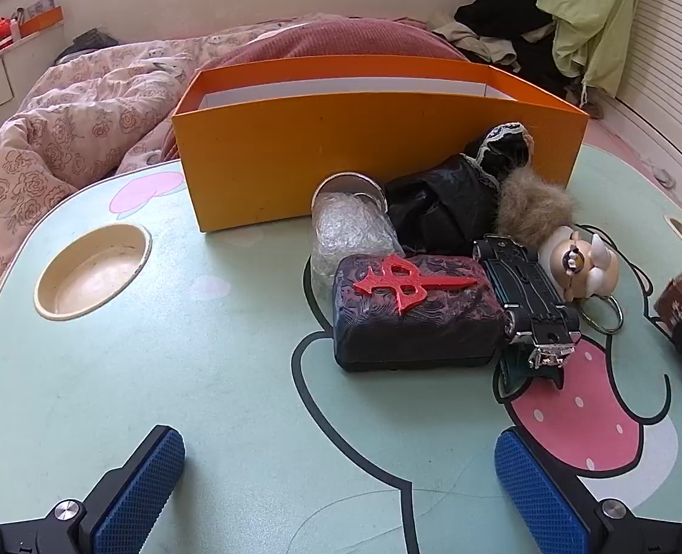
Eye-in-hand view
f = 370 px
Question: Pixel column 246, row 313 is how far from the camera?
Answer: 149 mm

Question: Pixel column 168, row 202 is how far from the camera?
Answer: 217 mm

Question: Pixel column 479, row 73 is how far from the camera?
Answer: 272 mm

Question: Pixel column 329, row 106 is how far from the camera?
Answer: 155 mm

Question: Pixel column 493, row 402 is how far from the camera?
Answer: 119 mm

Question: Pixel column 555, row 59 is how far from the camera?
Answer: 855 mm

